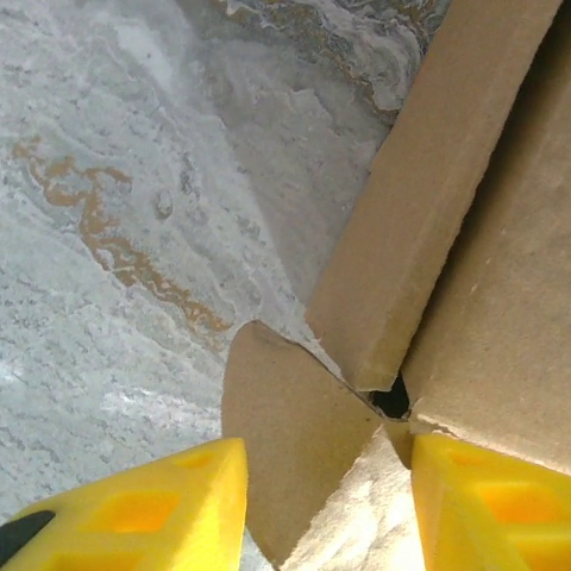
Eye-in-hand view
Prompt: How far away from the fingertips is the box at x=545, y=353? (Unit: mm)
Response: Right now, the box at x=545, y=353 is 51 millimeters from the gripper tips.

